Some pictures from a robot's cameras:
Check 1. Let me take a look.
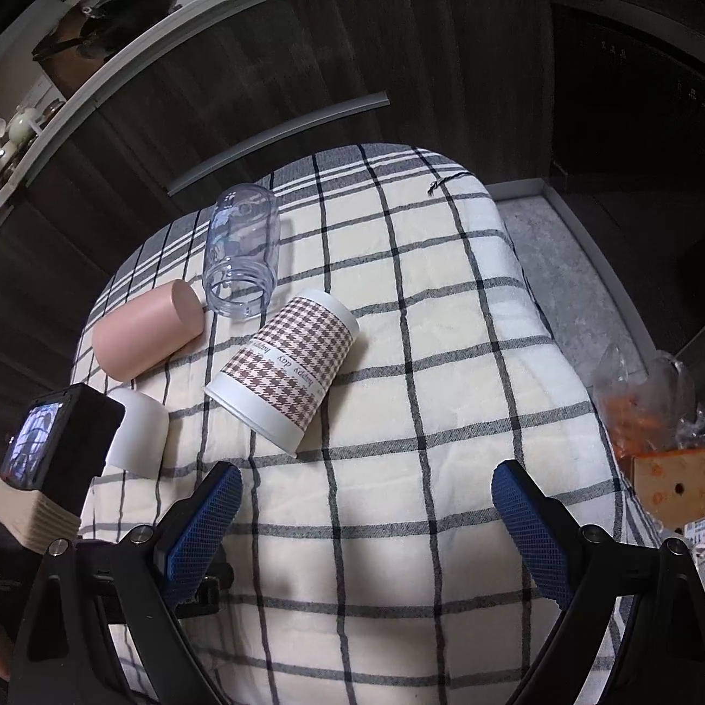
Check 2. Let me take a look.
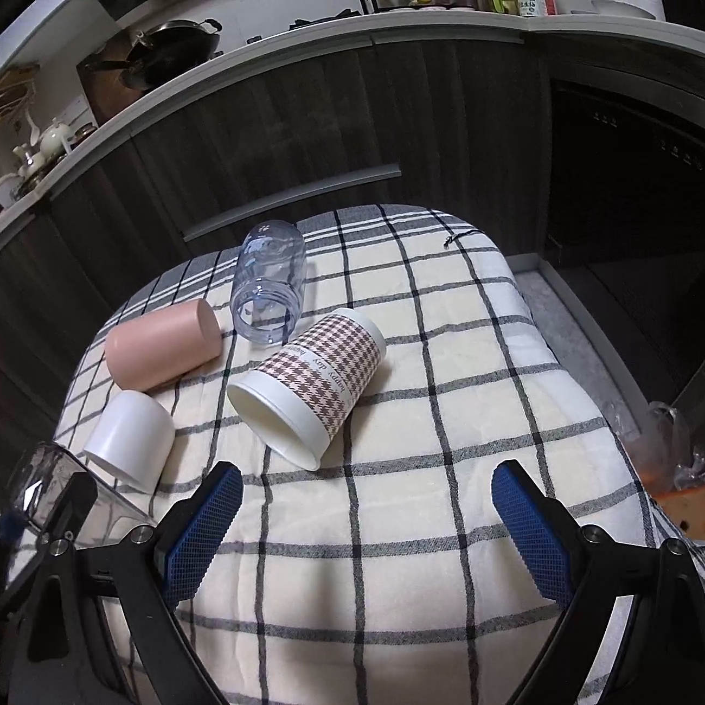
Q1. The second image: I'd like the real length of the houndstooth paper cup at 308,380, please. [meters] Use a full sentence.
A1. Along its longest axis, the houndstooth paper cup at 308,380 measures 0.107 m.

